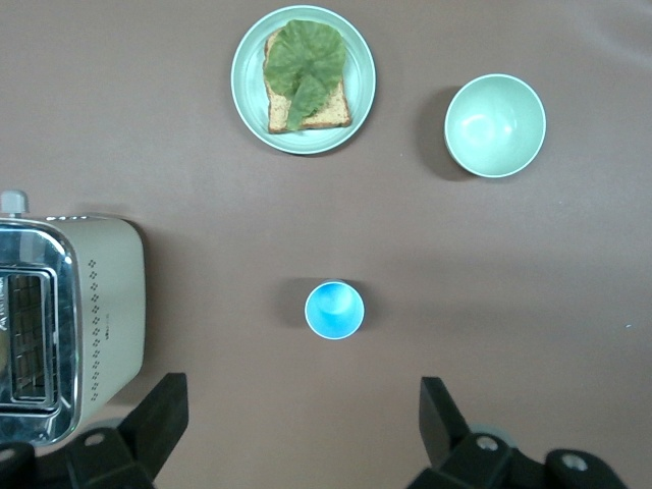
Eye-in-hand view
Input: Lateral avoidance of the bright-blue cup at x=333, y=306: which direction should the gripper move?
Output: left
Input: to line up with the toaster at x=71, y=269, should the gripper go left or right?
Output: left
